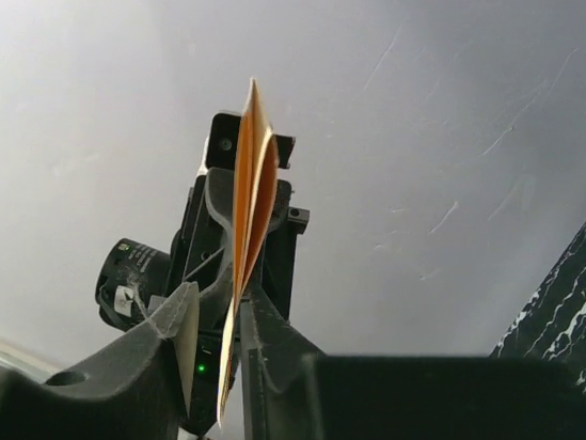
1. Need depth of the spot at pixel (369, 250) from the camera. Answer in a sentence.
The distance from the camera to the spot at pixel (369, 250) is 0.714 m.
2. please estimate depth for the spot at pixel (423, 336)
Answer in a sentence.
The spot at pixel (423, 336) has a depth from the camera of 0.747 m.
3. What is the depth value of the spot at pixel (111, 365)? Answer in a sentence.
The camera depth at the spot at pixel (111, 365) is 0.075 m.
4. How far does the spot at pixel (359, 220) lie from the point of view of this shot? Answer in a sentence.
From the viewpoint of this photo, the spot at pixel (359, 220) is 0.703 m away.
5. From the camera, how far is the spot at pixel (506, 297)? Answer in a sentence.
Looking through the camera, the spot at pixel (506, 297) is about 0.715 m away.
